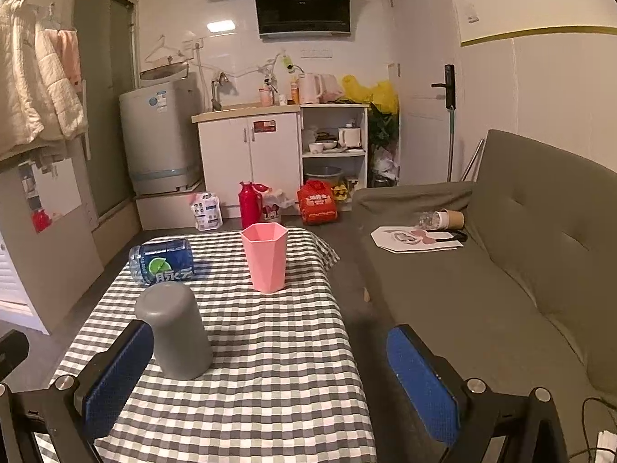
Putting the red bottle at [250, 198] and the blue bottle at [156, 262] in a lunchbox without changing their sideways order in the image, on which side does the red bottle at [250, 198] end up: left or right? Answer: right
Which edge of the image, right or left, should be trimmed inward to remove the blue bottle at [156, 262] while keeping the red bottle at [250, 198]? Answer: left
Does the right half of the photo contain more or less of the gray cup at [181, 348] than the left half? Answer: less
